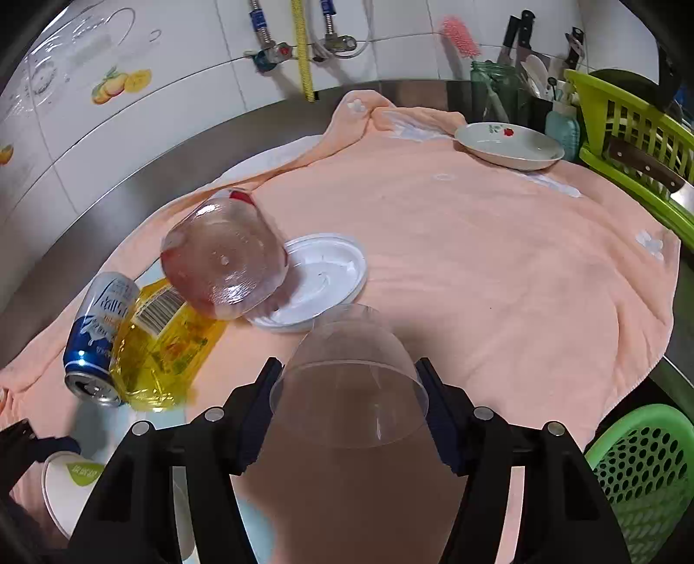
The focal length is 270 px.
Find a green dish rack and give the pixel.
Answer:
(630, 130)

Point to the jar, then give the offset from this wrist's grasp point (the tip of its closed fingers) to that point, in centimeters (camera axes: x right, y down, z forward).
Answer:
[223, 260], offset (-6.5, -5.5, -0.1)

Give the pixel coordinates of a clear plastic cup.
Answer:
(347, 382)

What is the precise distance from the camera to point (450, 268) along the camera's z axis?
0.605 ft

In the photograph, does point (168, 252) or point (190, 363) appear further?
point (190, 363)

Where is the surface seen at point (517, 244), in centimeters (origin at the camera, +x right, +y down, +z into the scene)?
(14.3, -4.2, 18.7)

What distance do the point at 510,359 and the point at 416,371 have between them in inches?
2.99

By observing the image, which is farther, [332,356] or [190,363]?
[190,363]

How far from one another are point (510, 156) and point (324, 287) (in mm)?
345

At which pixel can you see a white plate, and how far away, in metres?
(507, 145), 0.319 metres

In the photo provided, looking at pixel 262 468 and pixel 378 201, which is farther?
pixel 378 201

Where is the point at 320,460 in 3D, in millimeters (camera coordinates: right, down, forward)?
(-12, 83, 115)

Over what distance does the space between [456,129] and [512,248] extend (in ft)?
1.048

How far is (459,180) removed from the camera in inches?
10.78

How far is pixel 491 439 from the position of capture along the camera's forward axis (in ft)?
0.201

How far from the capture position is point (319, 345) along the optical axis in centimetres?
9.9

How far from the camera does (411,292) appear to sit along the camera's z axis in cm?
17.7

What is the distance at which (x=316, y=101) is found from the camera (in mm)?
396

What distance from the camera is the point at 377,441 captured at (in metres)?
0.100

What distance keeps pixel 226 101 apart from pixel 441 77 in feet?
1.312

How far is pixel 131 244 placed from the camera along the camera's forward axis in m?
0.286

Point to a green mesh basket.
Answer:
[642,469]
